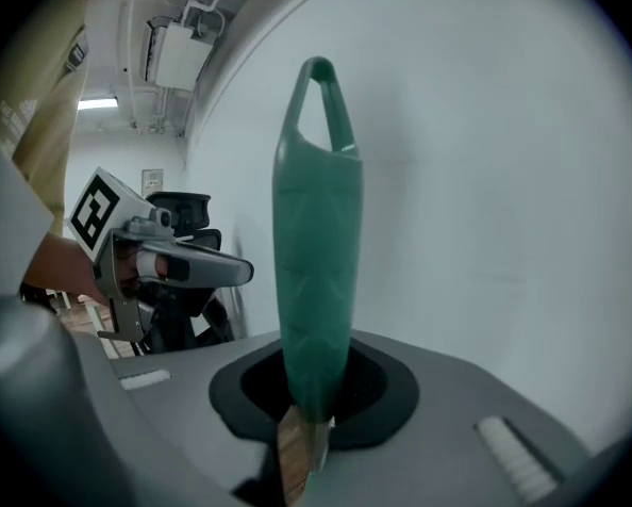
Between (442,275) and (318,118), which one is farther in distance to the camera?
(318,118)

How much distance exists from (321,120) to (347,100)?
8.9 centimetres

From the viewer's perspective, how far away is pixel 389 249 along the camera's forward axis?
320 mm

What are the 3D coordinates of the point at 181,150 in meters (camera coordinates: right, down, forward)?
(-2.887, -2.163, 2.483)

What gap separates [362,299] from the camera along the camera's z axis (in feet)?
1.271

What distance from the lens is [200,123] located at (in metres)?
1.446

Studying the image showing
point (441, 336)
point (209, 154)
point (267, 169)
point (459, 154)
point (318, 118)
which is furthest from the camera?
point (209, 154)

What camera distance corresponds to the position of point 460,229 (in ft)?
0.728

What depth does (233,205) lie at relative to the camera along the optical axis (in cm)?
82.5

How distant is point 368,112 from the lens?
0.282 metres

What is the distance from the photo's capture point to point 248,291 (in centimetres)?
88.6

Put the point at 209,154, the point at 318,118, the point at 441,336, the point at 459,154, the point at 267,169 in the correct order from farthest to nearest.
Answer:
the point at 209,154
the point at 267,169
the point at 318,118
the point at 441,336
the point at 459,154

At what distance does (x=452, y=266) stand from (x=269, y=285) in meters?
0.656

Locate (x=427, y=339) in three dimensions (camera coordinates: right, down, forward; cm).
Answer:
(23.8, 18.7, 28.4)

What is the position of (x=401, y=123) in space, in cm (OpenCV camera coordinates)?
(17.1, -26.1, 24.5)

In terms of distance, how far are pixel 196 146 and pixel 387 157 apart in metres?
2.449

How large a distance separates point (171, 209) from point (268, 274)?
0.492 m

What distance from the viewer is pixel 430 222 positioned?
0.840ft

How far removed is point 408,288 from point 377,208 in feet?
0.593

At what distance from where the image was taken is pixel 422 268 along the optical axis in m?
0.279

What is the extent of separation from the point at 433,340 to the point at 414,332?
45mm

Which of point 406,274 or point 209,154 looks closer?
point 406,274
